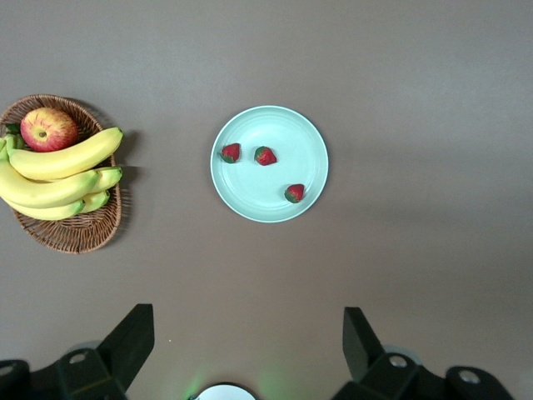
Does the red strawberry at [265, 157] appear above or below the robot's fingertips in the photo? above
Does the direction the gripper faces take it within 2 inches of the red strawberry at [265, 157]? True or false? false
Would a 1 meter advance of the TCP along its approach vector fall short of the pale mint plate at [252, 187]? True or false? false
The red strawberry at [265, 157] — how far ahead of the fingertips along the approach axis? 381 millimeters
